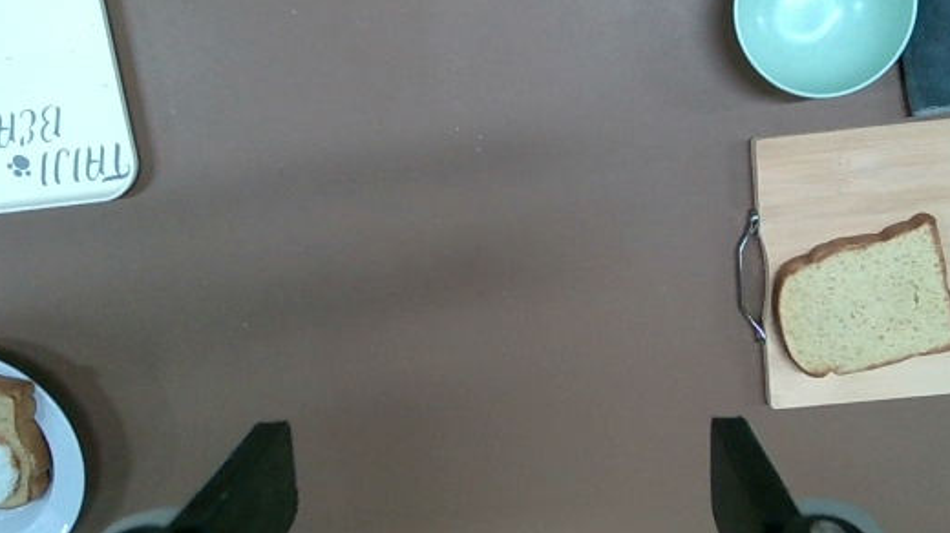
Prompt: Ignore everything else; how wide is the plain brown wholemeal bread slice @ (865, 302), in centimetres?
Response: Something like 14.7 centimetres.

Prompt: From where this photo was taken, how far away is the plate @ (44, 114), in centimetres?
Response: That's 59.3 centimetres.

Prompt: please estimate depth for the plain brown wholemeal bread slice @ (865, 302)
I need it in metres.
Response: About 0.589 metres from the camera.

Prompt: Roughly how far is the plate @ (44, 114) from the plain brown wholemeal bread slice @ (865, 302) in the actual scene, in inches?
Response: My estimate is 27.9 inches.

